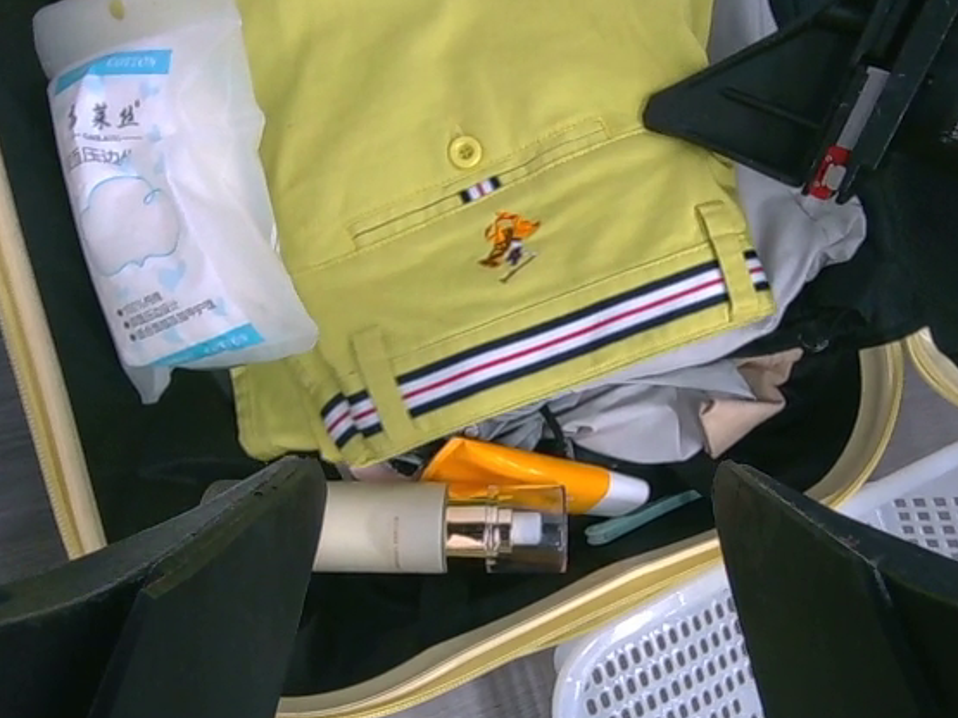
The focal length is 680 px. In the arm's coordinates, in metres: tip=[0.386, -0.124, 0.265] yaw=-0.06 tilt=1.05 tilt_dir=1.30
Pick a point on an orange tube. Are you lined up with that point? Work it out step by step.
Orange tube: pixel (515, 473)
Where the gripper would land, going straight down: (390, 476)
Gap right in the picture ~ 0.056 m
Gap up in the picture ~ 0.001 m
Picture right, in the arm's axes = (cos(yaw), sin(yaw)) = (cos(-0.06), sin(-0.06)) = (0.998, -0.060)
Picture up, in the arm's axes = (-sin(yaw), cos(yaw)) = (0.060, 0.998)
Move = gap right * picture right + gap up * picture up = 0.056 * (0.998, -0.060) + 0.001 * (0.060, 0.998) = (0.056, -0.002) m
Goal = tip + move = (0.386, -0.124) + (0.056, -0.002) = (0.442, -0.126) m
Length of the move = sqrt(0.056**2 + (-0.002)**2) = 0.056 m
Lined up (within 0.02 m)? 0.056 >= 0.02, so no
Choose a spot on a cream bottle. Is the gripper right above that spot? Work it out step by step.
Cream bottle: pixel (394, 527)
Where the gripper would land, going straight down: (390, 476)
Gap right in the picture ~ -0.001 m
Gap up in the picture ~ -0.022 m
Picture right, in the arm's axes = (cos(yaw), sin(yaw)) = (cos(-0.06), sin(-0.06)) = (0.998, -0.060)
Picture up, in the arm's axes = (-sin(yaw), cos(yaw)) = (0.060, 0.998)
Move = gap right * picture right + gap up * picture up = -0.001 * (0.998, -0.060) + (-0.022) * (0.060, 0.998) = (-0.002, -0.022) m
Goal = tip + move = (0.386, -0.124) + (-0.002, -0.022) = (0.384, -0.146) m
Length of the move = sqrt((-0.002)**2 + (-0.022)**2) = 0.022 m
Lined up (within 0.02 m)? 0.022 >= 0.02, so no
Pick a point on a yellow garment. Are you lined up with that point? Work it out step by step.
Yellow garment: pixel (497, 144)
Where the gripper would land, going straight down: (390, 476)
Gap right in the picture ~ 0.039 m
Gap up in the picture ~ 0.155 m
Picture right, in the arm's axes = (cos(yaw), sin(yaw)) = (cos(-0.06), sin(-0.06)) = (0.998, -0.060)
Picture up, in the arm's axes = (-sin(yaw), cos(yaw)) = (0.060, 0.998)
Move = gap right * picture right + gap up * picture up = 0.039 * (0.998, -0.060) + 0.155 * (0.060, 0.998) = (0.048, 0.152) m
Goal = tip + move = (0.386, -0.124) + (0.048, 0.152) = (0.434, 0.028) m
Length of the move = sqrt(0.048**2 + 0.152**2) = 0.159 m
Lined up (within 0.02 m)? 0.159 >= 0.02, so no
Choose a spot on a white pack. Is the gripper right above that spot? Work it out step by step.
White pack: pixel (170, 176)
Where the gripper would land, going straight down: (390, 476)
Gap right in the picture ~ -0.094 m
Gap up in the picture ~ 0.111 m
Picture right, in the arm's axes = (cos(yaw), sin(yaw)) = (cos(-0.06), sin(-0.06)) = (0.998, -0.060)
Picture up, in the arm's axes = (-sin(yaw), cos(yaw)) = (0.060, 0.998)
Move = gap right * picture right + gap up * picture up = -0.094 * (0.998, -0.060) + 0.111 * (0.060, 0.998) = (-0.087, 0.116) m
Goal = tip + move = (0.386, -0.124) + (-0.087, 0.116) = (0.299, -0.008) m
Length of the move = sqrt((-0.087)**2 + 0.116**2) = 0.145 m
Lined up (within 0.02 m)? 0.145 >= 0.02, so no
